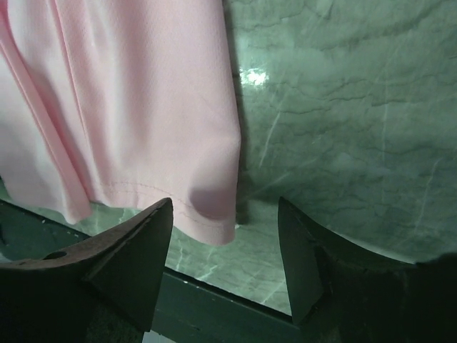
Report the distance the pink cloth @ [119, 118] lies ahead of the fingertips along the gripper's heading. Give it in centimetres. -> 5.0 cm
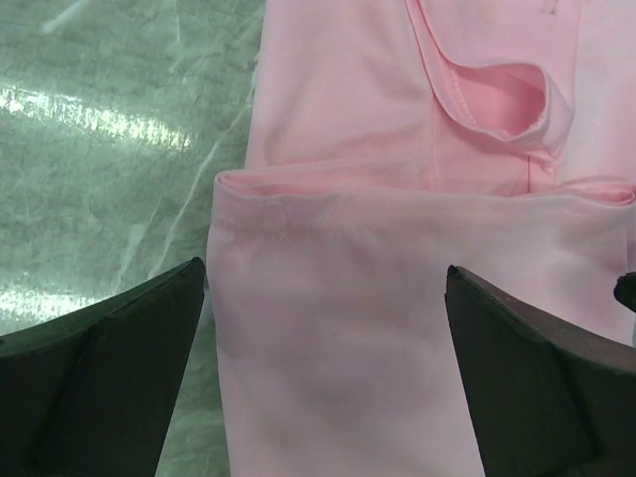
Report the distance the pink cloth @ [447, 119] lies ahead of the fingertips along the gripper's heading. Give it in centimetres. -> 10.7 cm
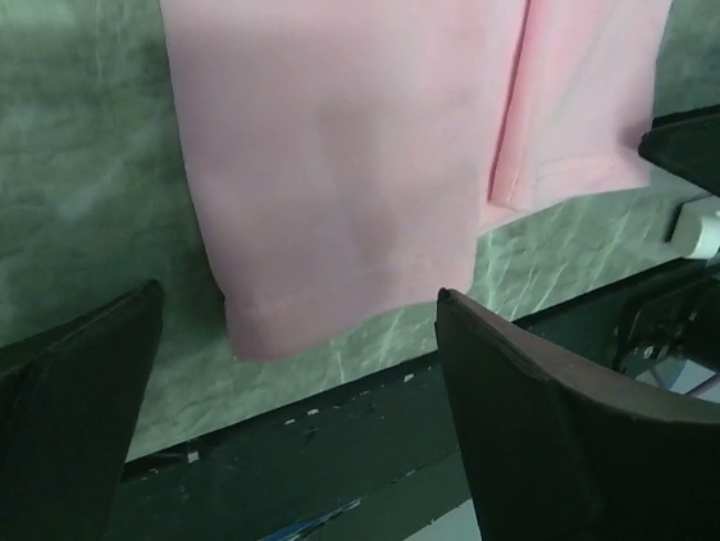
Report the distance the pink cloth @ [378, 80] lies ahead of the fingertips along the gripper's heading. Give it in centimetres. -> 6.2 cm
